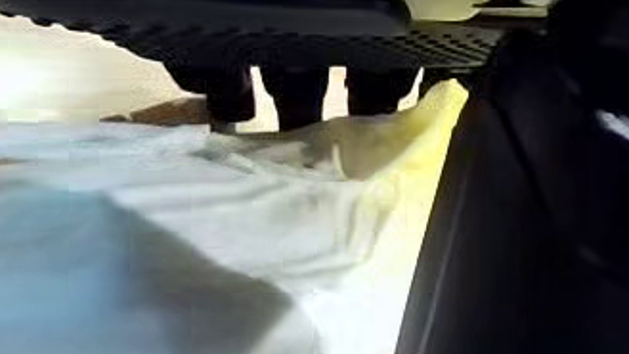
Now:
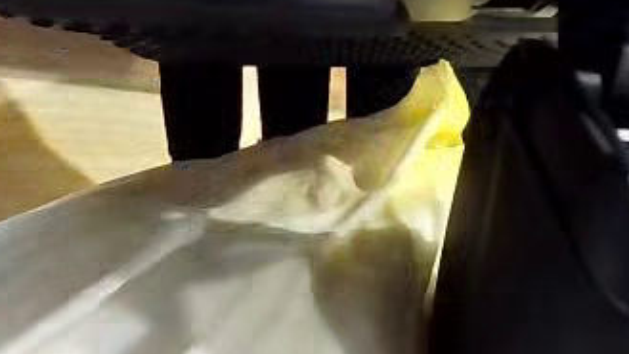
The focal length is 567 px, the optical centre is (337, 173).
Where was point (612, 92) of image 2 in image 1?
moved
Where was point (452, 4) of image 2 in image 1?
on the gripper
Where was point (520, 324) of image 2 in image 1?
on the gripper
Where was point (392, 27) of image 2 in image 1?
on the gripper
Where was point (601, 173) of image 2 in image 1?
on the gripper
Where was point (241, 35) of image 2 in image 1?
on the gripper
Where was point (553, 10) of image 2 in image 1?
on the gripper
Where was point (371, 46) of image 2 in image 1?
on the gripper
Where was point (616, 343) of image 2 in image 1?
on the gripper
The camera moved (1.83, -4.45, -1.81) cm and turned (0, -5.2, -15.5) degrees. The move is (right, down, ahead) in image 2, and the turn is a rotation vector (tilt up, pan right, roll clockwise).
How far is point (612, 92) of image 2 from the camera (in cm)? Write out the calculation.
Match in image 1: it moved, so can't triangulate
Depth by eye ≈ 5.5 cm
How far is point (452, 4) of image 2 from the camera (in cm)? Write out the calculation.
Match in image 1: it moves with the camera, so can't triangulate
Depth by eye ≈ 6.1 cm
